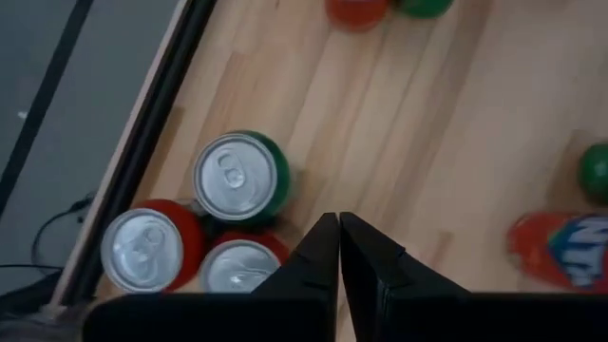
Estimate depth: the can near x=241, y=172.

Looks like 19.1 cm.

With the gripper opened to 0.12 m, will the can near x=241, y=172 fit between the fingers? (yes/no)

yes

